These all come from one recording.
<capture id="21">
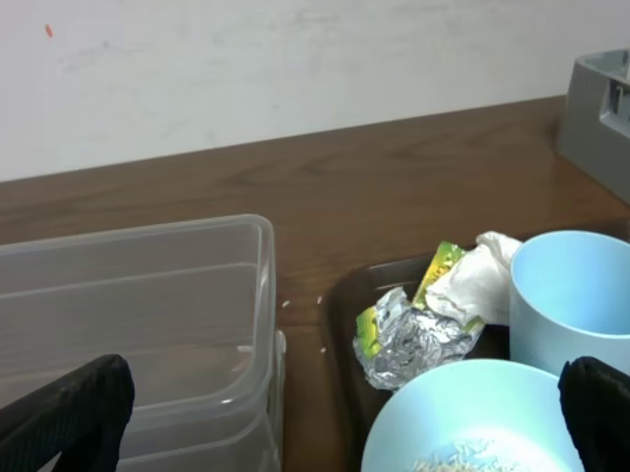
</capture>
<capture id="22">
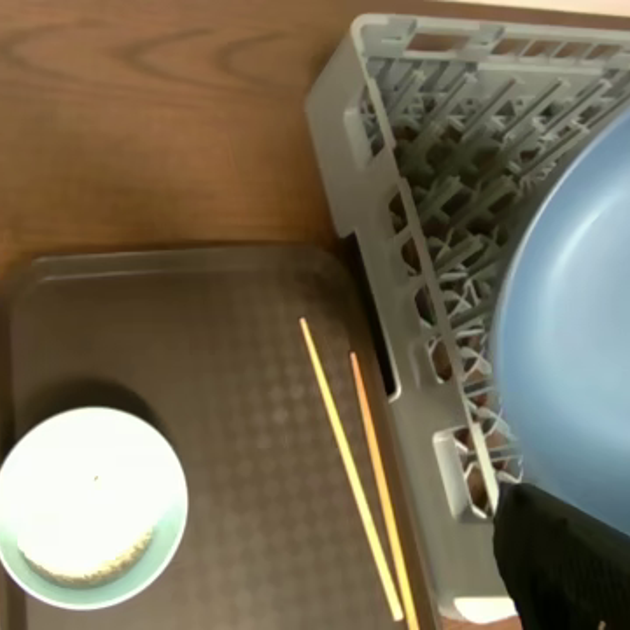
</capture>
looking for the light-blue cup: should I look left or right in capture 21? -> right
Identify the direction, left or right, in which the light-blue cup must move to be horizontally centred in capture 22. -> right
